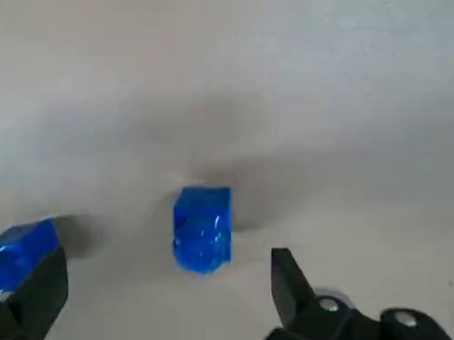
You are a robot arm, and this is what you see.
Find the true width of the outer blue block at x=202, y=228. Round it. 3 centimetres.
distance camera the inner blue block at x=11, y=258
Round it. 20 centimetres.
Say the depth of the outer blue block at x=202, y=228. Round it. 18 centimetres.
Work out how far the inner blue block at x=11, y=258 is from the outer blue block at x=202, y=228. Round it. 12 centimetres.
